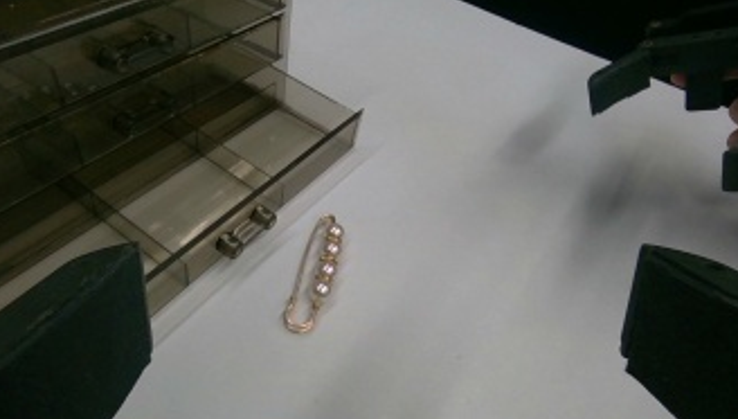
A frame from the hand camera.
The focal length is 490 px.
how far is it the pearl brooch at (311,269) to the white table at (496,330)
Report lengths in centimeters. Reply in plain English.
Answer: The straight-line distance between the pearl brooch at (311,269) and the white table at (496,330) is 10.0 cm.
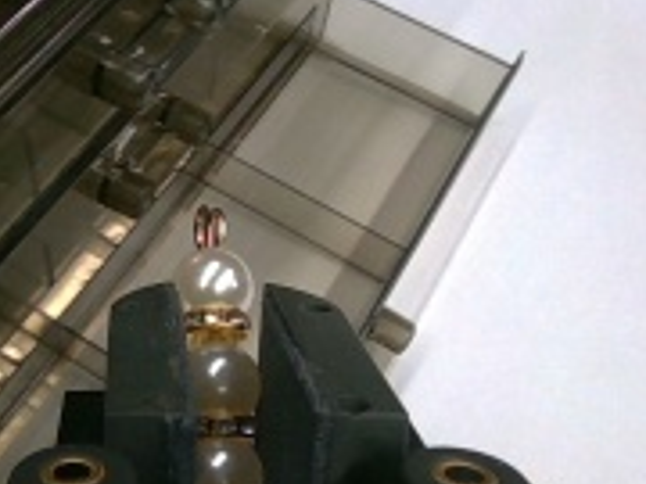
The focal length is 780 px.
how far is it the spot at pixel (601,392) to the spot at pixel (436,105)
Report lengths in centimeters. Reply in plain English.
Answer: The straight-line distance between the spot at pixel (601,392) and the spot at pixel (436,105) is 10.6 cm.
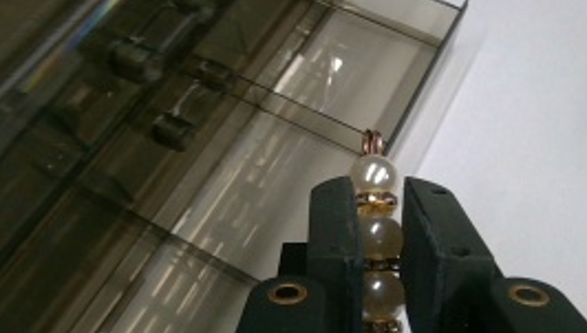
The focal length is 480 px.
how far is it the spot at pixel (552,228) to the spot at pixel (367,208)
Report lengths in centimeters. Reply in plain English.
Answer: The straight-line distance between the spot at pixel (552,228) and the spot at pixel (367,208) is 13.2 cm.
